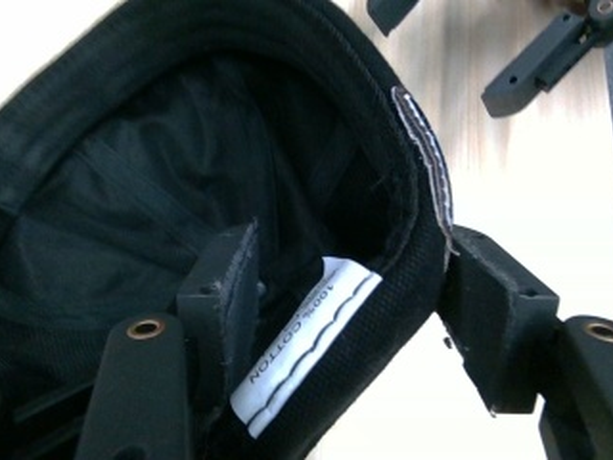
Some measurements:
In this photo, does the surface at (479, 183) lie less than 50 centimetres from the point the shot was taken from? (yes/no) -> Yes.
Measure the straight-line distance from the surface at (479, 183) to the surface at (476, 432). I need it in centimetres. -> ~12.0 centimetres
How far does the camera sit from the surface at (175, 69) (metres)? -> About 0.196 metres.
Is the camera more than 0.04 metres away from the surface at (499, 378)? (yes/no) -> Yes.
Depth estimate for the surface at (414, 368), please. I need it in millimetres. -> Roughly 187 millimetres from the viewpoint.
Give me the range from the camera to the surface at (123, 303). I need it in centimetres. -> Somewhere near 19.1 centimetres.
